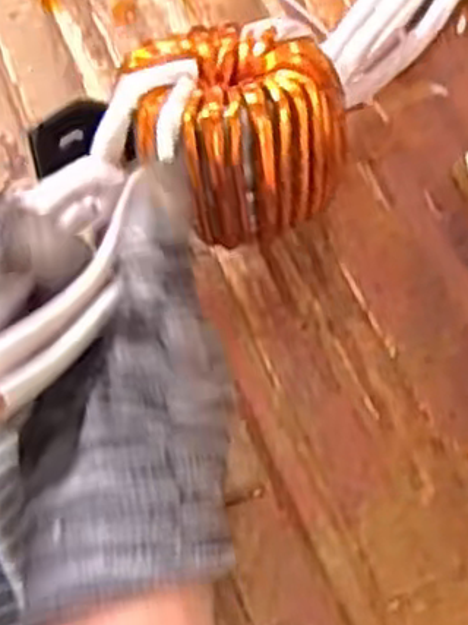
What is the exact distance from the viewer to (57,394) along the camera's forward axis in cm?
32.6

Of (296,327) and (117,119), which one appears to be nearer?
(117,119)

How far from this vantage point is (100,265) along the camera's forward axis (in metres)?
0.28

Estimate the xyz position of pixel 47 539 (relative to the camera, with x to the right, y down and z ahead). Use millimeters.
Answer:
(-52, 62, 280)

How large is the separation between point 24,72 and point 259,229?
0.497 ft

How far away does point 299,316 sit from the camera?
1.293ft

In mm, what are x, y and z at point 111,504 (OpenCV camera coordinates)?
(-32, 50, 268)

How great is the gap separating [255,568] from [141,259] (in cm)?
13.4

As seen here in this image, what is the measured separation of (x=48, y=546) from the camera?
0.28 m

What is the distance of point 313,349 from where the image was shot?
0.39 m

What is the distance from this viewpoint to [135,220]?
0.907ft

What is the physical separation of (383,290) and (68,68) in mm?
171

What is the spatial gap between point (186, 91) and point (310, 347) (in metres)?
0.11

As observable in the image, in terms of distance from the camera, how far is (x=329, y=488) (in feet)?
1.21

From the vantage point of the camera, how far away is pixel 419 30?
444mm

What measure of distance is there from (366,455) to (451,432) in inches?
1.28

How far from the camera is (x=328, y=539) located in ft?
1.19

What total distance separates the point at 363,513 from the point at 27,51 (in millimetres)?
245

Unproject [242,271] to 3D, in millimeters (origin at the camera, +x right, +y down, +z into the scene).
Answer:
(3, -17, 402)
